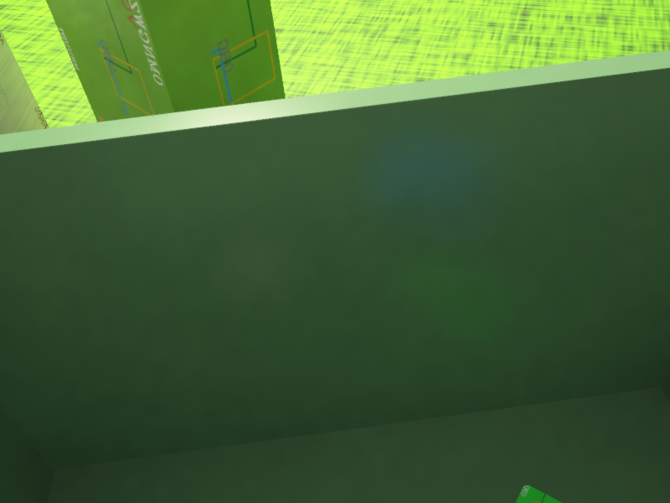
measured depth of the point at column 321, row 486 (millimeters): 335
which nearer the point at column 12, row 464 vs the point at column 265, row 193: point at column 265, row 193
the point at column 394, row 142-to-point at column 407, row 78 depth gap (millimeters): 410
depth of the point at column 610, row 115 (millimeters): 215
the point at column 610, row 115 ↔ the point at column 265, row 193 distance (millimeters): 126
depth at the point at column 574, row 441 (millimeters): 342
